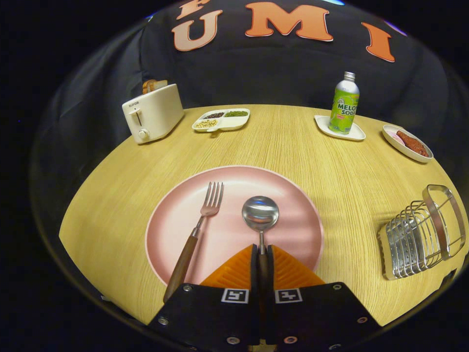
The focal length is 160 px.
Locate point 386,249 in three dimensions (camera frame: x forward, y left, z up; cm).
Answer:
(10.1, -17.0, -9.8)

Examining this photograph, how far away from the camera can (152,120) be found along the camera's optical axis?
380 millimetres

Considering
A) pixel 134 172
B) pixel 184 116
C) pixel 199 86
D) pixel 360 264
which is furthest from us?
pixel 199 86

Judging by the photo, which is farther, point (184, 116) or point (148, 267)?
point (184, 116)

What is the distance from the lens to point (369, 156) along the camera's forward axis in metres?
0.262

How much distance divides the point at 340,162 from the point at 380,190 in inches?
4.04

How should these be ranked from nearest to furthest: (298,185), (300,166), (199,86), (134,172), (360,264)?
(360,264) → (298,185) → (300,166) → (134,172) → (199,86)

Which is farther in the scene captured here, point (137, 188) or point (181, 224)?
point (137, 188)

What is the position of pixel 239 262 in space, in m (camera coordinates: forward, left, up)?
(0.105, -0.001, -0.075)

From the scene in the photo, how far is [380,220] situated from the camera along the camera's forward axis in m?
0.147

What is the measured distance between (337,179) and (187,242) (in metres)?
0.247

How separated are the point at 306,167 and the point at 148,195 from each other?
29.1cm

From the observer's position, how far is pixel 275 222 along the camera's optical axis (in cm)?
17.3

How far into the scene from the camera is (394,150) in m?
0.265

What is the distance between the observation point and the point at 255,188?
228mm

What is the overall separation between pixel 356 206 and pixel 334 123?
277 mm

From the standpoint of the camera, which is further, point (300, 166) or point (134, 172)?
point (134, 172)

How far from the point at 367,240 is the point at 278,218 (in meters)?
0.127

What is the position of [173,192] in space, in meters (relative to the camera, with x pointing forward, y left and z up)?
(0.216, 0.087, -0.025)

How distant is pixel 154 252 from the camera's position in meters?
0.152

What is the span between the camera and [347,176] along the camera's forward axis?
22.8 centimetres

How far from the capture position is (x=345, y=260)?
0.409 feet

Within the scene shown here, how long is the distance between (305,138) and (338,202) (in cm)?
21.2
